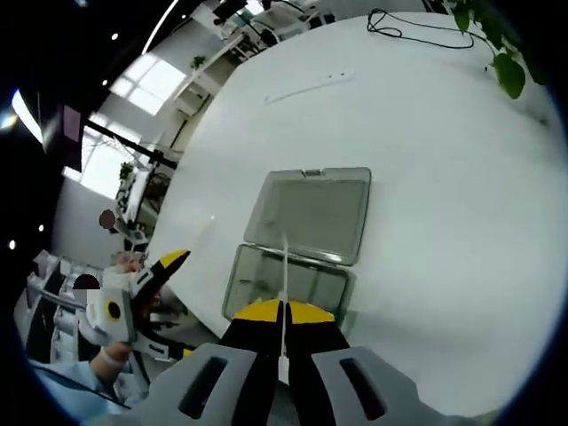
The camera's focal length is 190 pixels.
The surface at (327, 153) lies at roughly 0.28 meters from the camera.
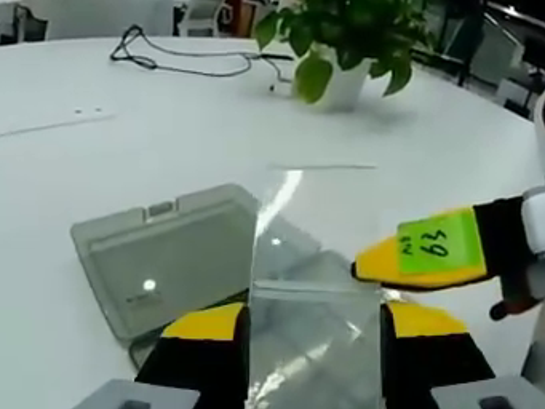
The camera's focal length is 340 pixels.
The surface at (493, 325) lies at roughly 0.25 meters from the camera.
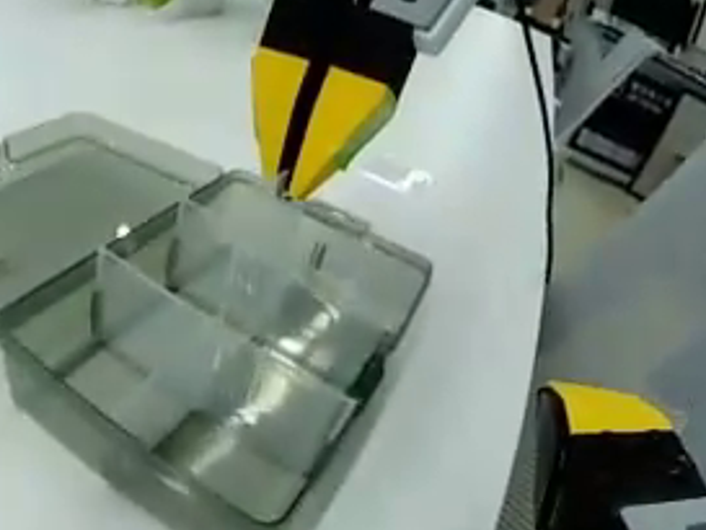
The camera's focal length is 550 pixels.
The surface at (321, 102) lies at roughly 0.17 meters from the camera.
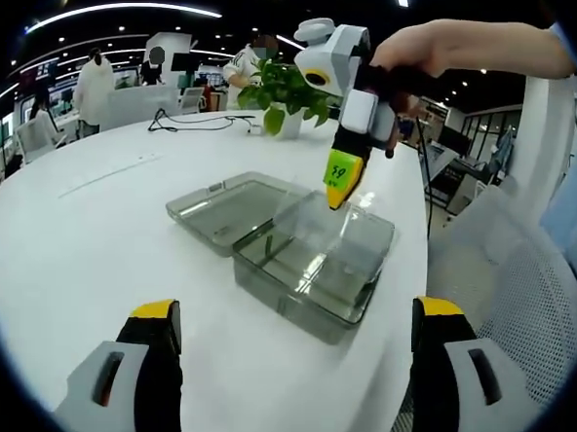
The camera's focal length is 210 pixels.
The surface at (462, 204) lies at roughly 2.08 meters from the camera.
